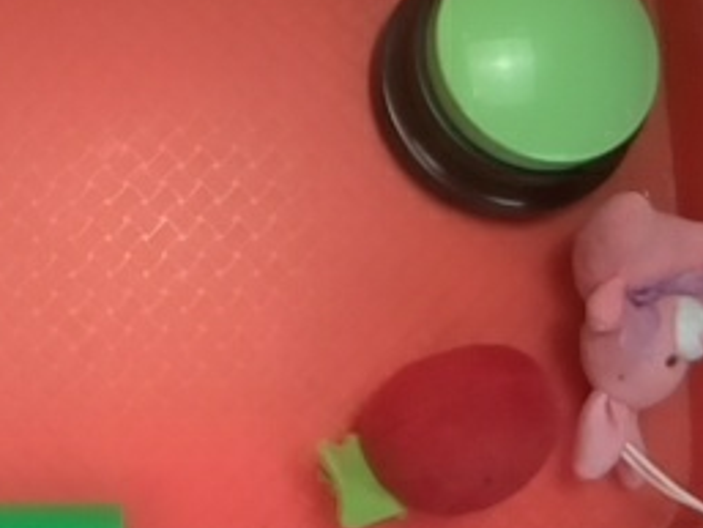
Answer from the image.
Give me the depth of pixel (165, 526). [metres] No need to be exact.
about 0.27 metres

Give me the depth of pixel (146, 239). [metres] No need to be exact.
about 0.29 metres

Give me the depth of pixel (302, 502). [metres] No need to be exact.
about 0.28 metres

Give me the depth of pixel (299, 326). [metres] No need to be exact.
about 0.29 metres

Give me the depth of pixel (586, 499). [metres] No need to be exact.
about 0.31 metres

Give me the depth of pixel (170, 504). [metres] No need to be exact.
about 0.27 metres

